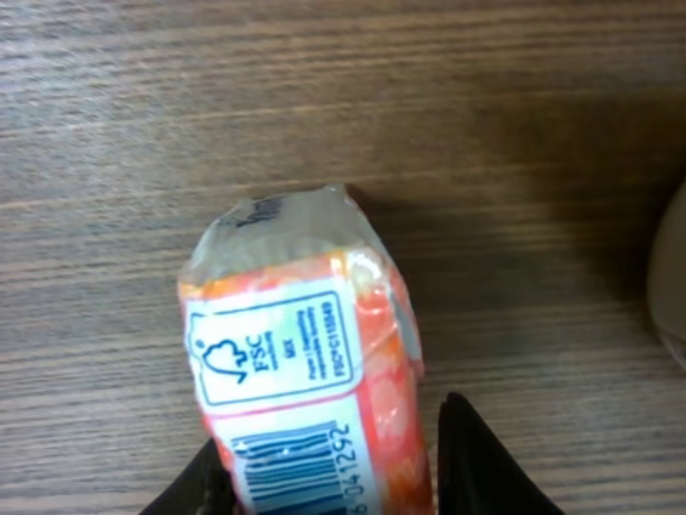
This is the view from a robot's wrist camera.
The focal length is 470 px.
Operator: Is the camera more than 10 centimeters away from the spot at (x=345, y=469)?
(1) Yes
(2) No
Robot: 2
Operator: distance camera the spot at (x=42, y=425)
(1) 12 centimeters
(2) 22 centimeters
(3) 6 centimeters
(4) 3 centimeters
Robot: 1
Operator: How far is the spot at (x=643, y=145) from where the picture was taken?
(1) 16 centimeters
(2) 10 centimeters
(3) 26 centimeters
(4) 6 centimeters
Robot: 2
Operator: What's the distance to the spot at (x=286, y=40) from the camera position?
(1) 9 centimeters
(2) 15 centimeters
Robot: 1
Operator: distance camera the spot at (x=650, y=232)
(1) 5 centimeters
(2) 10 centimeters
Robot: 2
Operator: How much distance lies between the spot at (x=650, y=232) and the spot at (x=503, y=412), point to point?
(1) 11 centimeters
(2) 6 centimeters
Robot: 2
